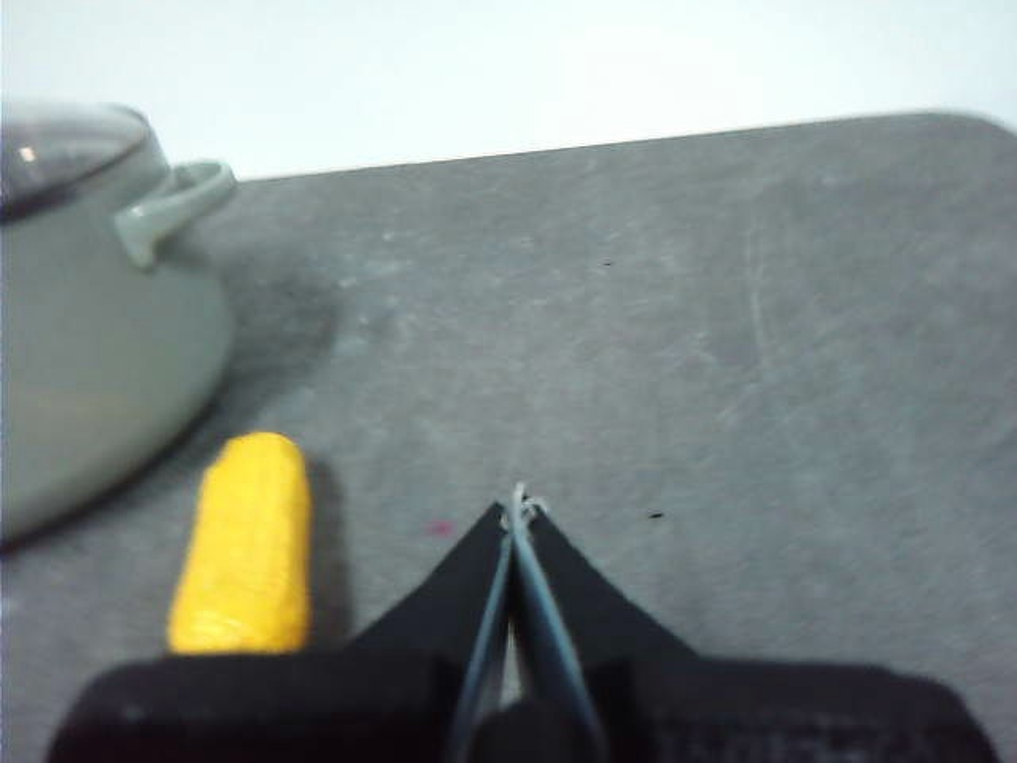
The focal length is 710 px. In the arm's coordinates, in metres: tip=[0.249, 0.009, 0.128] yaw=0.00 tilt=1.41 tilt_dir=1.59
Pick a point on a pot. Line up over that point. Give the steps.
Pot: at (118, 326)
Spot straight below the gripper: below the picture
Gap right in the picture ≈ -0.175 m
Gap up in the picture ≈ 0.173 m
Picture right, in the arm's axes = (cos(yaw), sin(yaw)) = (cos(0.00), sin(0.00)) = (1.000, 0.000)
Picture up, in the arm's axes = (-sin(yaw), cos(yaw)) = (0.000, 1.000)
Move = gap right * picture right + gap up * picture up = -0.175 * (1.000, 0.000) + 0.173 * (0.000, 1.000) = (-0.175, 0.173) m
New position = tip + move = (0.249, 0.009) + (-0.175, 0.173) = (0.074, 0.182) m
Length of the move = sqrt((-0.175)^2 + 0.173^2) = 0.246 m
Already lined up (within 0.02 m)? 0.246 >= 0.02, so no
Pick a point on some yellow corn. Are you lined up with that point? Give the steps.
Yellow corn: at (242, 600)
Spot straight below the gripper: below the picture
Gap right in the picture ≈ -0.098 m
Gap up in the picture ≈ 0.061 m
Picture right, in the arm's axes = (cos(yaw), sin(yaw)) = (cos(0.00), sin(0.00)) = (1.000, 0.000)
Picture up, in the arm's axes = (-sin(yaw), cos(yaw)) = (0.000, 1.000)
Move = gap right * picture right + gap up * picture up = -0.098 * (1.000, 0.000) + 0.061 * (0.000, 1.000) = (-0.098, 0.061) m
New position = tip + move = (0.249, 0.009) + (-0.098, 0.061) = (0.151, 0.070) m
Length of the move = sqrt((-0.098)^2 + 0.061^2) = 0.115 m
Lined up (within 0.02 m)? 0.115 >= 0.02, so no
